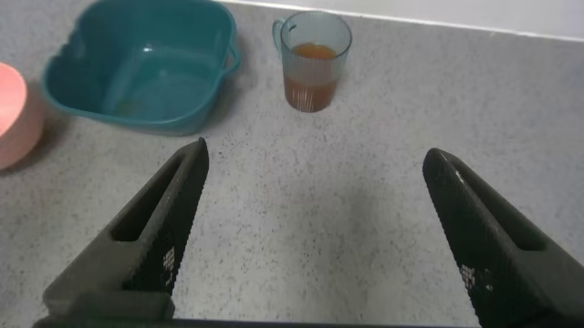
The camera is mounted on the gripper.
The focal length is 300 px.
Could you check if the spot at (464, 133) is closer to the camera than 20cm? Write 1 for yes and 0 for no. 0
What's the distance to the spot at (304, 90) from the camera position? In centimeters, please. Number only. 37.9
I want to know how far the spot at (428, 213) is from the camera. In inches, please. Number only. 14.3
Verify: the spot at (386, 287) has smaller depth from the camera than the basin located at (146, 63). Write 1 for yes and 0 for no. 1
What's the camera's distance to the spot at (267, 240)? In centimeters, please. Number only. 34.4
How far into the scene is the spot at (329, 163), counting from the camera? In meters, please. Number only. 0.391
